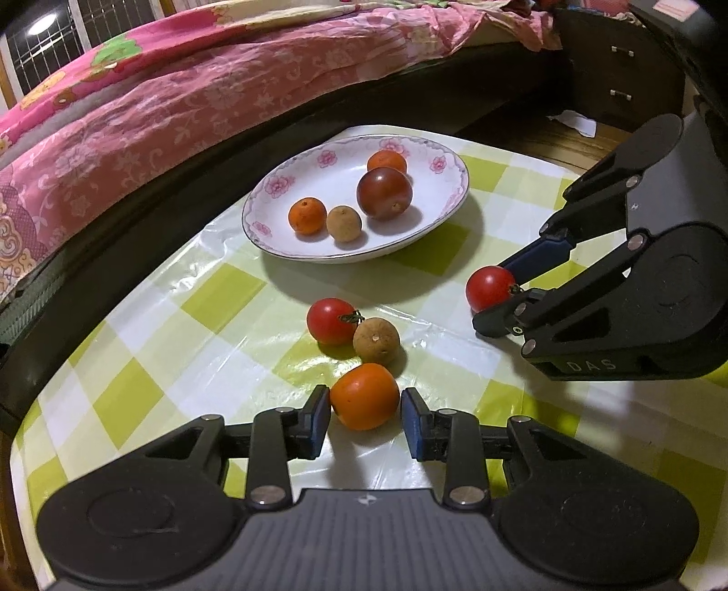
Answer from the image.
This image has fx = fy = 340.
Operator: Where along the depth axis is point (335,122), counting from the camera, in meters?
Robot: 0.368 meters
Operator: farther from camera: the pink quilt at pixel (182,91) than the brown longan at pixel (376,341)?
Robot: Yes
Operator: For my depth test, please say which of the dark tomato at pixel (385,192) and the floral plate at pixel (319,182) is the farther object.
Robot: The floral plate
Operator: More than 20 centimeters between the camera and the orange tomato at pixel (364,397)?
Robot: No
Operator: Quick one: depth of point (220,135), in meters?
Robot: 0.283 meters
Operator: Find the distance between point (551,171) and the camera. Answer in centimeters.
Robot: 27.2 centimeters
